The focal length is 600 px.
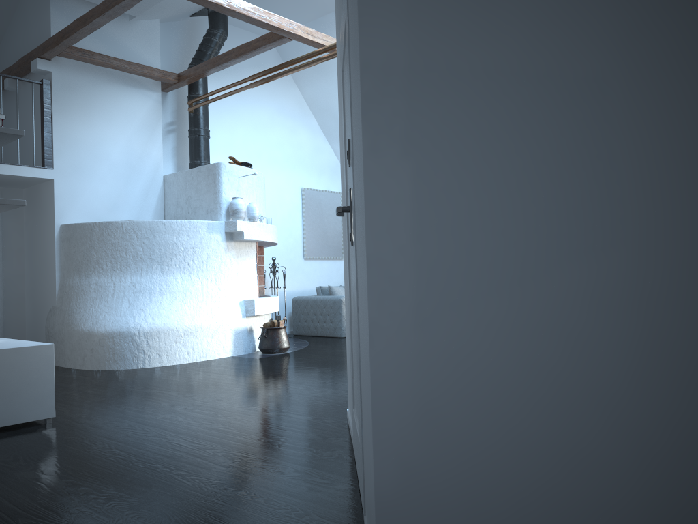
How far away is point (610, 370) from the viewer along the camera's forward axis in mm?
1172

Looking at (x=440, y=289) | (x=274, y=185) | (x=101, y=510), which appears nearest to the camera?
(x=440, y=289)

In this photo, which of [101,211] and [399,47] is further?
[101,211]

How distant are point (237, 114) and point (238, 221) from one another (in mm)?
2740

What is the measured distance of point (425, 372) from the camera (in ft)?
4.78

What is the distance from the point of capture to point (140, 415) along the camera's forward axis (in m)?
4.01

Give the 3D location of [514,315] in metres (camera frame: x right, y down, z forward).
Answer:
(0.36, 0.12, 1.30)

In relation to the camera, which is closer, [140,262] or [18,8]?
[140,262]

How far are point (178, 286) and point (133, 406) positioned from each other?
2594 mm

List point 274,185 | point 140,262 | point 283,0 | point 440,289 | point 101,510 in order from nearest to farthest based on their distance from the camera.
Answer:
1. point 440,289
2. point 101,510
3. point 140,262
4. point 283,0
5. point 274,185

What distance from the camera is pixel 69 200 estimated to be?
7053 millimetres

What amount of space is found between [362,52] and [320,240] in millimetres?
8785

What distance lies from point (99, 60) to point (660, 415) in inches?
293

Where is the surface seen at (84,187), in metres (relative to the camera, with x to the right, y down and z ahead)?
(-3.14, -0.88, 7.20)

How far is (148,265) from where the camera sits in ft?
22.1

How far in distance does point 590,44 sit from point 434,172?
0.43m

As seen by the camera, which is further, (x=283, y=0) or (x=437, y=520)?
(x=283, y=0)

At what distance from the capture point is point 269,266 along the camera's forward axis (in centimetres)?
953

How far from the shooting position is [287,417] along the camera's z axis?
3.82 m

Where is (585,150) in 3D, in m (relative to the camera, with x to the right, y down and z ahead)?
(0.47, -0.22, 1.20)

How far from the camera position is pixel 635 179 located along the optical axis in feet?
3.74

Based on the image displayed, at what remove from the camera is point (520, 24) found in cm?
129

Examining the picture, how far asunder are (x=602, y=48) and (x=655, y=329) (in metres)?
0.55
